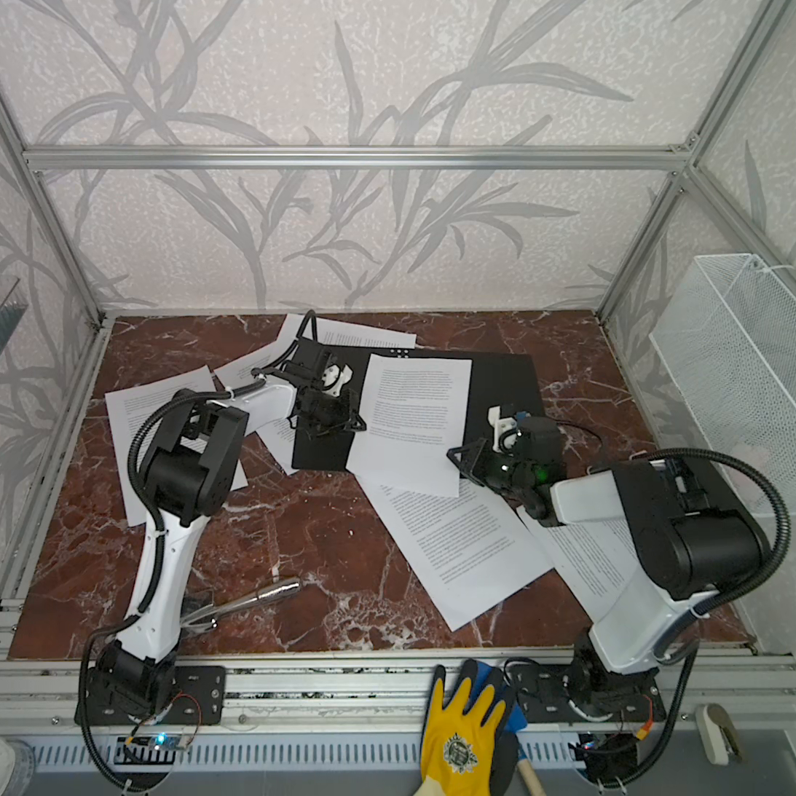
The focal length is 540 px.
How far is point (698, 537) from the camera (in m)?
0.492
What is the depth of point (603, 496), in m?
0.622
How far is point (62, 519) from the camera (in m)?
0.926
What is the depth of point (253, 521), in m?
0.927
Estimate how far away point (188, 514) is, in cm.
60.0
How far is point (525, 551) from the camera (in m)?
0.897
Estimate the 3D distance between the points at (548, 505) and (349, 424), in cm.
34.6
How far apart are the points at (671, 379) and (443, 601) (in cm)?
51.6
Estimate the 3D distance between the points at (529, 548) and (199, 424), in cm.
60.4
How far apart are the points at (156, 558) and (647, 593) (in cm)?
53.0
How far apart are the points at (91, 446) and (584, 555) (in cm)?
89.7
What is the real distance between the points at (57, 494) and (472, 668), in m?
0.745
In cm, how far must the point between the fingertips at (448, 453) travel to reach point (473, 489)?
7.6
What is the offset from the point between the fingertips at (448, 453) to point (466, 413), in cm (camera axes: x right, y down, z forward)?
4.3, -7.0, 3.5
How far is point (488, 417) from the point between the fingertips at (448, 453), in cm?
10.0
